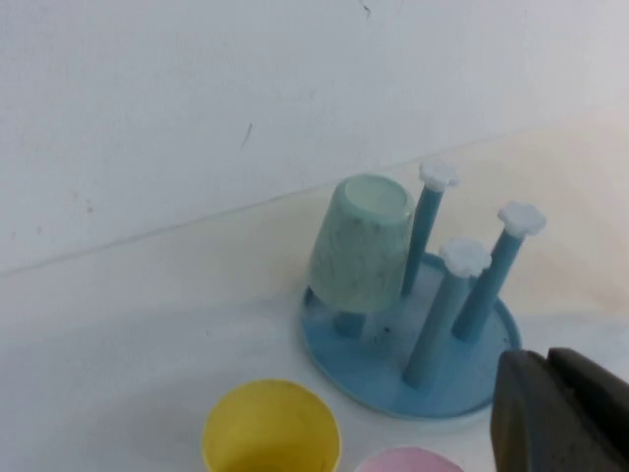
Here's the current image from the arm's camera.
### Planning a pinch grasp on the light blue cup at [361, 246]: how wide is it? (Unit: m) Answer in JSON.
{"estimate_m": 0.068}

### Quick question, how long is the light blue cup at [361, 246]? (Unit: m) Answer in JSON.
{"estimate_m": 0.107}

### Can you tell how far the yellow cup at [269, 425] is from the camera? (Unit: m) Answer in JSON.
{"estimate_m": 0.384}

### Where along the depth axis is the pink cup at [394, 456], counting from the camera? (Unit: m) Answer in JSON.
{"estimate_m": 0.348}

